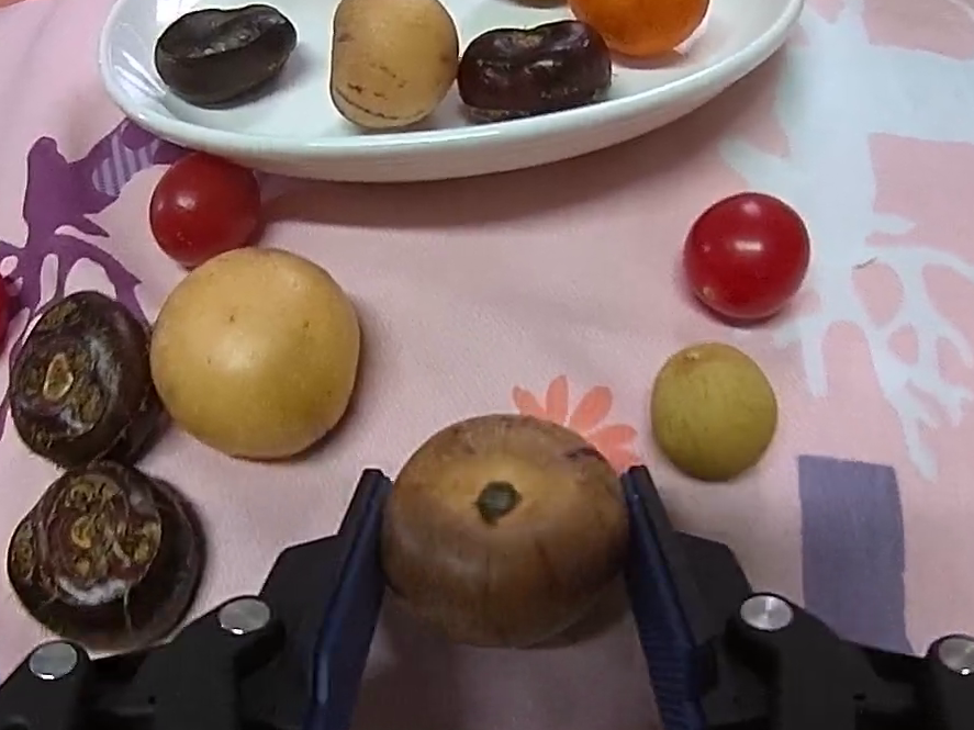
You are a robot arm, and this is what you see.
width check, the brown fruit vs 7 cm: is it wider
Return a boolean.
False
